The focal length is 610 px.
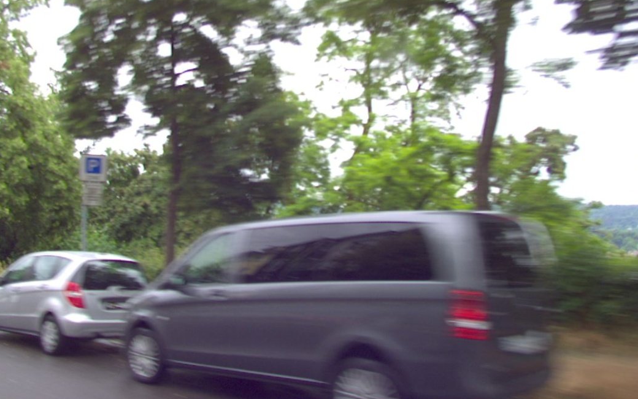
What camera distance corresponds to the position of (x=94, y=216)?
25841 millimetres

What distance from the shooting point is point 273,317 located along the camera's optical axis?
225 inches

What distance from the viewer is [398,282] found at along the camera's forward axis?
4982mm

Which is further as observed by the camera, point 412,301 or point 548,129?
point 548,129

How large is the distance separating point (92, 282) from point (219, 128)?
3.24m

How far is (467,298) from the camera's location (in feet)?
15.1

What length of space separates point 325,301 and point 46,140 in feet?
63.0

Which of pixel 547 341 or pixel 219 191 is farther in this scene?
pixel 219 191

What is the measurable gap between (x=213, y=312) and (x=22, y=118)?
726 inches

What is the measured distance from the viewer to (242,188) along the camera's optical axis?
10696 millimetres

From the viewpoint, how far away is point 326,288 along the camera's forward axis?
5371mm

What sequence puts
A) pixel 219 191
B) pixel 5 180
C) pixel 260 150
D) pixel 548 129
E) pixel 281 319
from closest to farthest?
pixel 281 319 < pixel 260 150 < pixel 219 191 < pixel 5 180 < pixel 548 129

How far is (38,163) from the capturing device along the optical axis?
841 inches

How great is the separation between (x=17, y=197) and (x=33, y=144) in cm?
200

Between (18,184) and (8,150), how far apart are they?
4.18 feet

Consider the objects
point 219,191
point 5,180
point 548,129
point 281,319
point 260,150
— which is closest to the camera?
point 281,319

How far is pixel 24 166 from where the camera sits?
20205mm

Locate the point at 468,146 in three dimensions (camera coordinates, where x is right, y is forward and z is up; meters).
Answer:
(3.53, 15.21, 1.21)

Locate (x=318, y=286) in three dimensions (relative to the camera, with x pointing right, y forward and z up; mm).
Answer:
(-8, 5444, -758)

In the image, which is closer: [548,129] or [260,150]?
[260,150]

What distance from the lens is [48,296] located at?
8858 millimetres

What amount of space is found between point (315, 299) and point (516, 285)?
5.47ft

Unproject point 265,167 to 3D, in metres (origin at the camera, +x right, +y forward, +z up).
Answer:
(-1.03, 11.62, 0.57)
